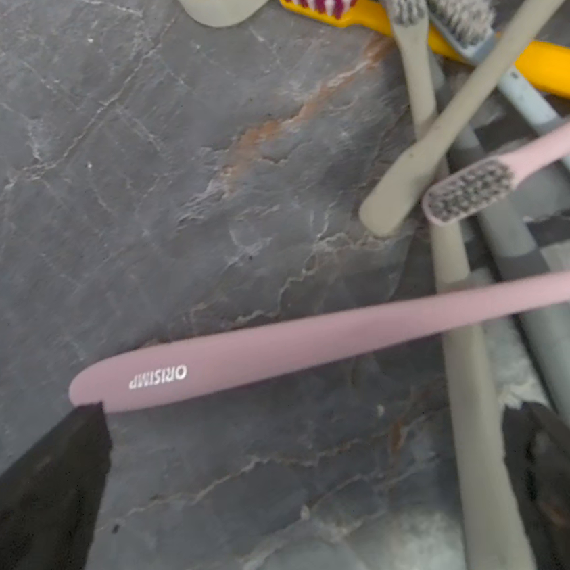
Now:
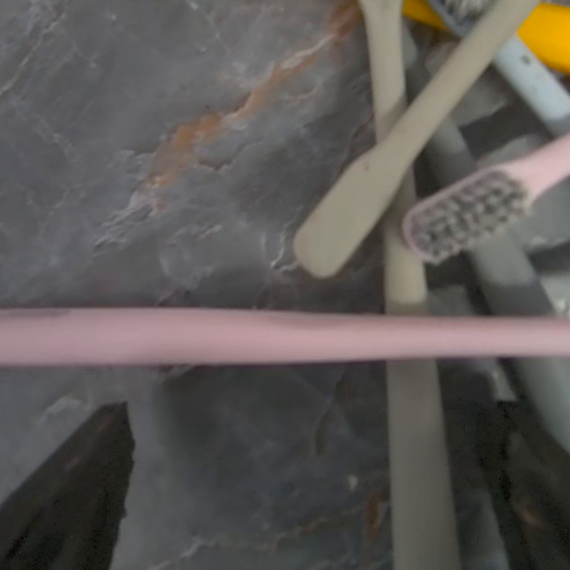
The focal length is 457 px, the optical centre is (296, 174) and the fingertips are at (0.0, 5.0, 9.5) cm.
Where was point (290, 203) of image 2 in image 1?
[333, 189]
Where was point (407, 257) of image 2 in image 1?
[442, 229]
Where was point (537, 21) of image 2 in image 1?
[527, 53]
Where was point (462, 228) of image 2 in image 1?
[466, 198]
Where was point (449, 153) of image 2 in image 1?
[466, 148]
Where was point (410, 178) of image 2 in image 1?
[443, 166]
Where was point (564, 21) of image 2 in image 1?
[546, 54]
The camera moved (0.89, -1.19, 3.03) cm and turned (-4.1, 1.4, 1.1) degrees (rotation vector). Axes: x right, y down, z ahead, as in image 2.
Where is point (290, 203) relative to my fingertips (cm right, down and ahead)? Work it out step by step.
Match in image 1: (333, 189)
Lens distortion: small
Without the rotation = (333, 189) rotated by (4.1, -1.4, -1.1) degrees = (322, 156)
Shift in y = 156 − 203 = -47 px
Pixels from centre = 156 − 174 = -18 px
Depth = (focal length × move down − pixels from centre × move ahead) / shift = (457 × (-1.19) − (-18) × 3.03) / (-47) = (-543.83 − (-54.54)) / (-47) = -489.29 / (-47) = 10.4 cm
Right of the camera = (x − centre x) × depth / focal length = (290 − 296) × 10.4 / 457 = -0.1 cm
Down from the camera = (y − centre y) × depth / focal length = (203 − 174) × 10.4 / 457 = 0.7 cm
Offset = (right, down, depth) − fingertips = (-0.1, 0.7, 10.4) − (0.0, 5.0, 9.5) = (-0.1, -4.3, 0.9) cm
Between the fingers? no
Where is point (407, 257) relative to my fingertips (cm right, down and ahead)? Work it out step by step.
Match in image 1: (442, 229)
Lens distortion: small
Without the rotation = (442, 229) rotated by (4.1, -1.4, -1.1) degrees = (430, 193)
Shift in y = 193 − 257 = -64 px
Pixels from centre = 193 − 174 = 19 px
Depth = (focal length × move down − pixels from centre × move ahead) / shift = (457 × (-1.19) − 19 × 3.03) / (-64) = (-543.83 − 57.57) / (-64) = -601.4 / (-64) = 9.4 cm
Right of the camera = (x − centre x) × depth / focal length = (407 − 296) × 9.4 / 457 = 2.3 cm
Down from the camera = (y − centre y) × depth / focal length = (257 − 174) × 9.4 / 457 = 1.7 cm
Offset = (right, down, depth) − fingertips = (2.3, 1.7, 9.4) − (0.0, 5.0, 9.5) = (2.3, -3.3, -0.1) cm
Between the fingers? no
